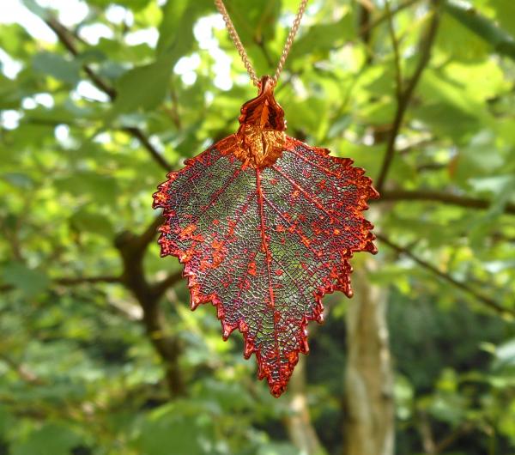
Quick question, how long is the birch leaf shape? Reply in plain English.
I make the birch leaf shape about 5.5 centimetres.
Compared to 6 centimetres, is the birch leaf shape wider? (Y/N)
N
Along the viewing direction, how far away is the birch leaf shape? Reply in plain English.
Depth: 14.8 centimetres.
